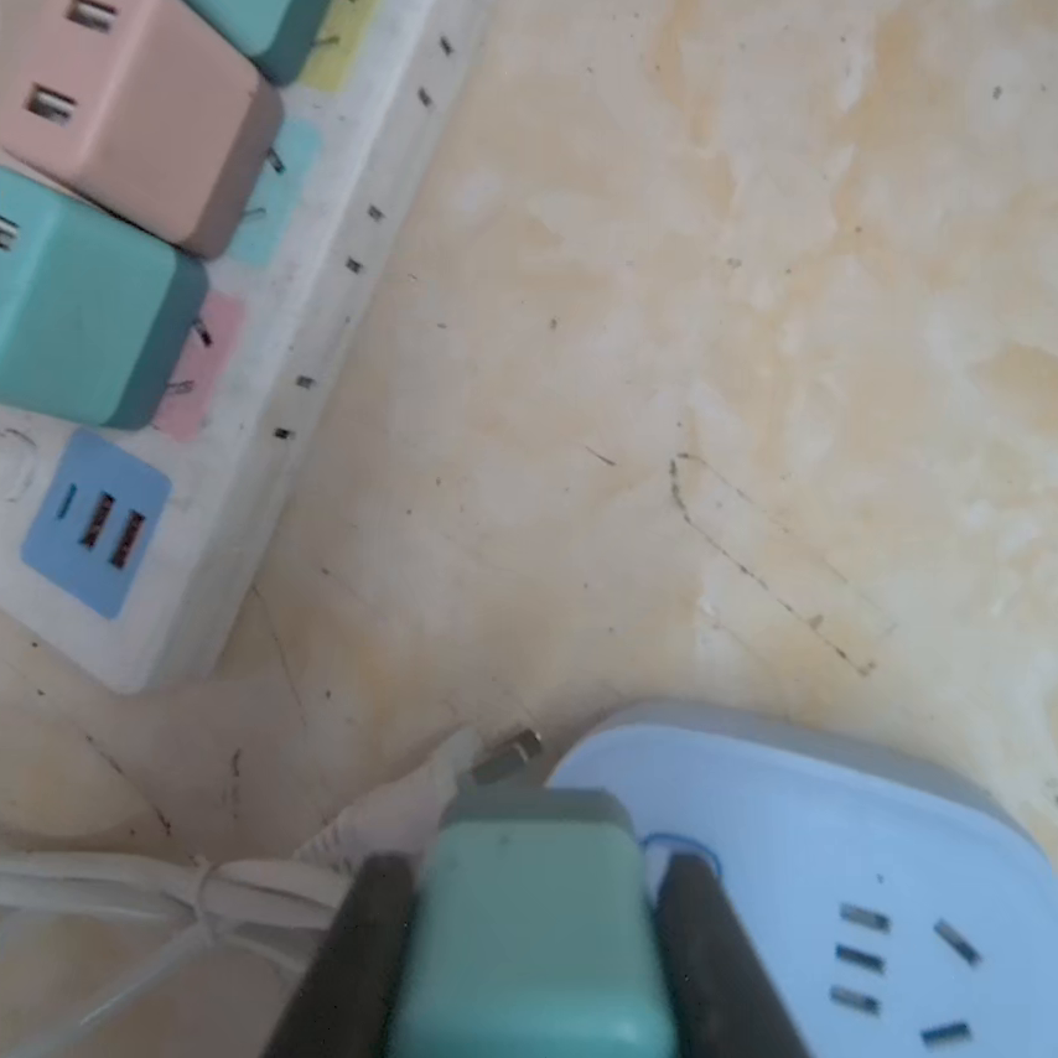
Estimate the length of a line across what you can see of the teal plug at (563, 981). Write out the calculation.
Physical size ~ 2.3 cm
Edge pixels: (400, 981), (668, 981)
Apparent size = 668 - 400 = 268 px
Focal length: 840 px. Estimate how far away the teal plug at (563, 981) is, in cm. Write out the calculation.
Distance from the camera = focal length * physical size / apparent size = 840 * 2.3 / 268 = 7.2 cm
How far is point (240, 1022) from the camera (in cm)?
20.4
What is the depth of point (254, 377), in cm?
19.3
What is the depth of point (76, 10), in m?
0.162
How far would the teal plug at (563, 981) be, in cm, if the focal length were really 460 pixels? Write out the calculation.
Distance from the camera = focal length * physical size / apparent size = 460 * 2.3 / 268 = 3.9 cm
